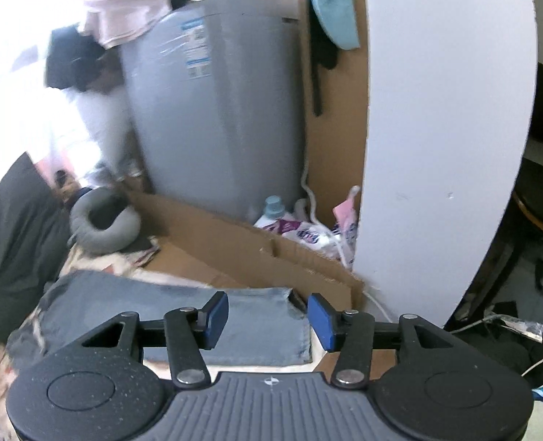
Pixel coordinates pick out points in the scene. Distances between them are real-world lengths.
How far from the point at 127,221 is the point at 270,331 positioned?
64.5 cm

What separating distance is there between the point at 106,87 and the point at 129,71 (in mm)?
128

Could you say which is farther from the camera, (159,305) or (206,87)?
(159,305)

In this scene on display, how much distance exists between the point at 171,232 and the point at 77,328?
1.611 ft

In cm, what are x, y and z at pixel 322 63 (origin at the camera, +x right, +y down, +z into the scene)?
(13.2, -41.0, 61.2)

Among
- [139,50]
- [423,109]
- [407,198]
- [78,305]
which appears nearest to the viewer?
[423,109]

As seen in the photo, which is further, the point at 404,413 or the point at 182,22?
the point at 182,22

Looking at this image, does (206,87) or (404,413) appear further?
(206,87)

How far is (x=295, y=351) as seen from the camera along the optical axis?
0.586 meters

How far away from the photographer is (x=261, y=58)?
604mm

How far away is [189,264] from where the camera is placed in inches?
35.23

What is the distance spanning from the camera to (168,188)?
0.883 metres

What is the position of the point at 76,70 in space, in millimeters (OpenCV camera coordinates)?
(-661, -527, 637)

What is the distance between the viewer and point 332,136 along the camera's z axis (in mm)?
713

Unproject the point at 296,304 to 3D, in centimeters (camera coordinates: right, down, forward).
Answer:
(6.2, 20.8, 64.9)

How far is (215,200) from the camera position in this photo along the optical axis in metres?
0.772

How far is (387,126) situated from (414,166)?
0.068 m

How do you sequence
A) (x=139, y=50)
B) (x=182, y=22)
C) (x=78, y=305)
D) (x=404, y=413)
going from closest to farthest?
(x=404, y=413)
(x=182, y=22)
(x=139, y=50)
(x=78, y=305)

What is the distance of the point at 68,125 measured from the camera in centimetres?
81.8

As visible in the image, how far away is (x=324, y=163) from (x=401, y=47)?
0.514m

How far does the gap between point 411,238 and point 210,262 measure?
0.641m

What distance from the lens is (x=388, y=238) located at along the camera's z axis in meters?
0.427

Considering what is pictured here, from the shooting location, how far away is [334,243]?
0.591 metres
